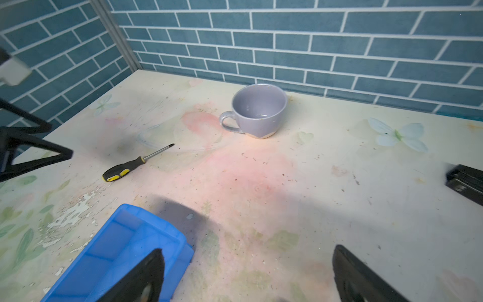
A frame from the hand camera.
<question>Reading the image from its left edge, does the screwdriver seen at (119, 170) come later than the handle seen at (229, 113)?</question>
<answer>no</answer>
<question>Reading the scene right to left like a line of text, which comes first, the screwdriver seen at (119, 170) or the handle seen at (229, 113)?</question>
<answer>the handle</answer>
